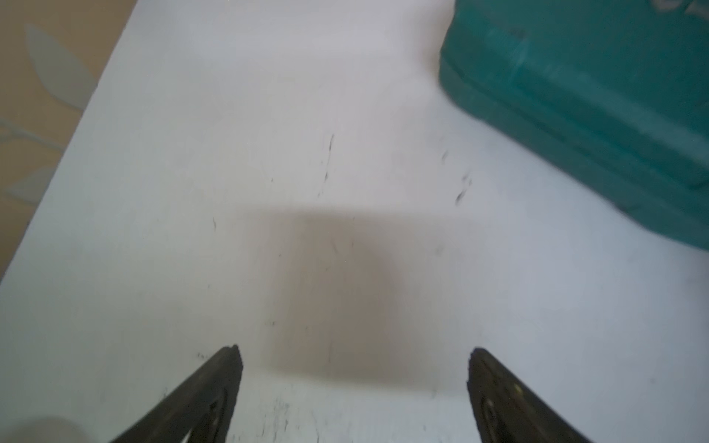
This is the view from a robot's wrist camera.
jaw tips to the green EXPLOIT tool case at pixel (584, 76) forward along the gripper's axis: 3 in
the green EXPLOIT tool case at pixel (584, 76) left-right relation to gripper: right
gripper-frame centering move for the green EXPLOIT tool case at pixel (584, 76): right by 4 in / up by 4 in
